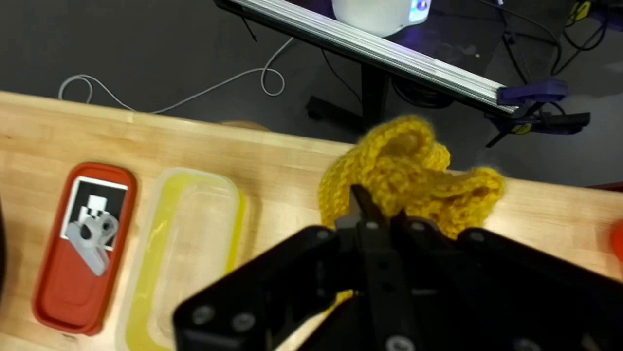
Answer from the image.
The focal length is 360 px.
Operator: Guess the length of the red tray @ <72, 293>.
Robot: It's about 0.24 m long.
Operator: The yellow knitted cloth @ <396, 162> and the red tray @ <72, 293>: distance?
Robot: Looks like 0.53 m.
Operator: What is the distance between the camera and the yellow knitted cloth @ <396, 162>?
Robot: The yellow knitted cloth @ <396, 162> sits about 0.17 m away.
